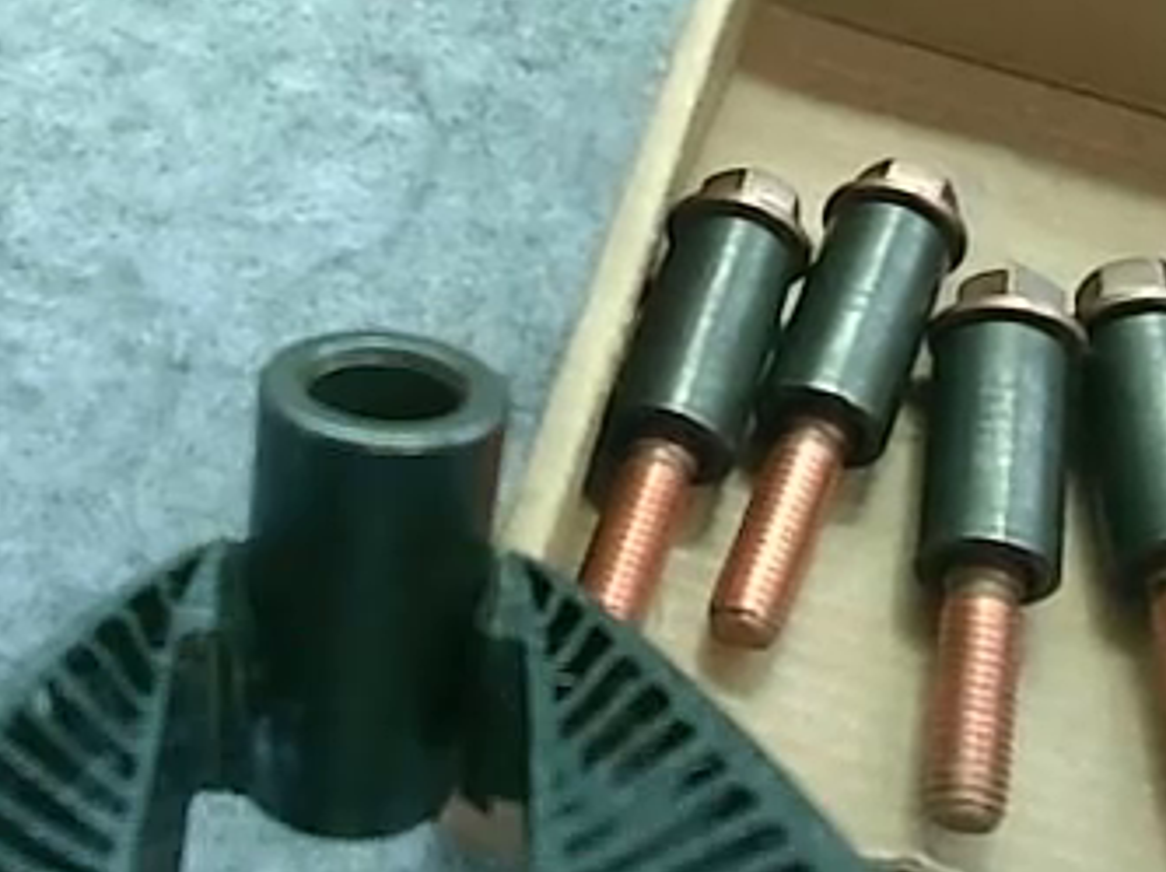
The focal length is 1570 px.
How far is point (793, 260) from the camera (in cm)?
22.0
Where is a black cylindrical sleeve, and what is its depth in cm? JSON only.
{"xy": [376, 506], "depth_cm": 11.3}
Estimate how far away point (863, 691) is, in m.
0.20
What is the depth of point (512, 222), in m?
0.24
